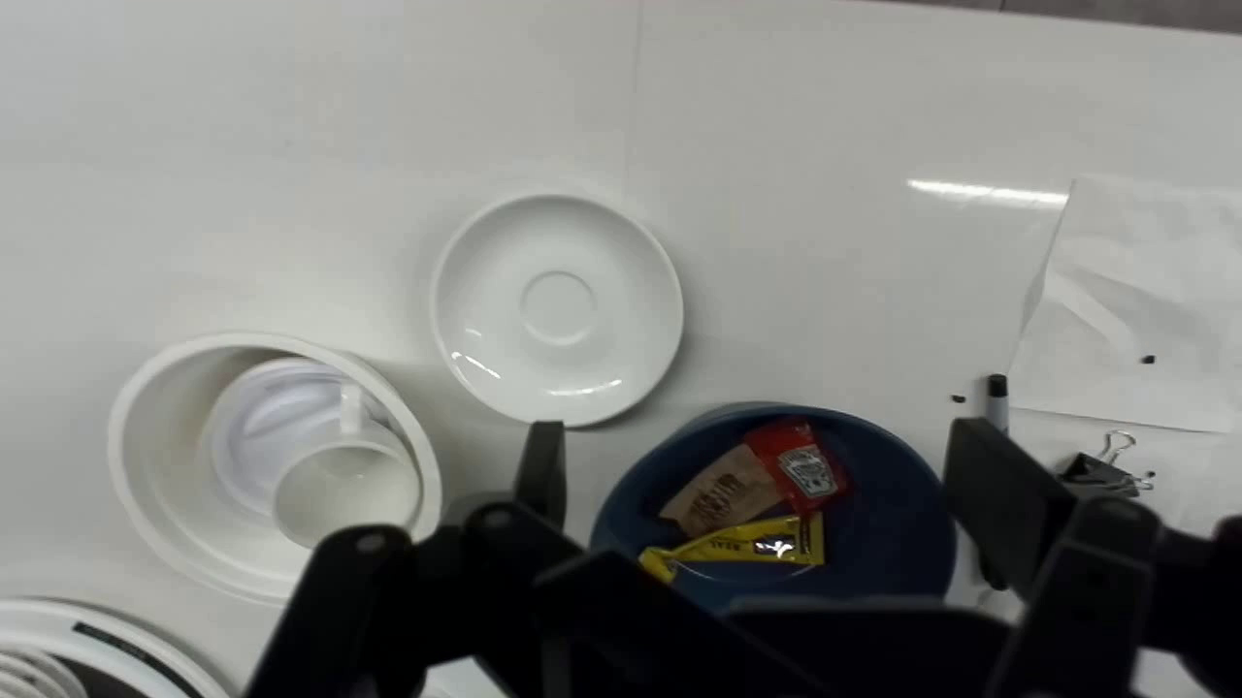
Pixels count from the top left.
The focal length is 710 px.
- Which horizontal direction in the frame leads the red sachet at (803, 466) to the white plate at (554, 287)?
= left
- Can you confirm whether the red sachet at (803, 466) is wider than 0.5 in?
= Yes.
- Vertical direction only, in the image: which way is the red sachet at (803, 466) from the white plate at (554, 287), up or down?
= down
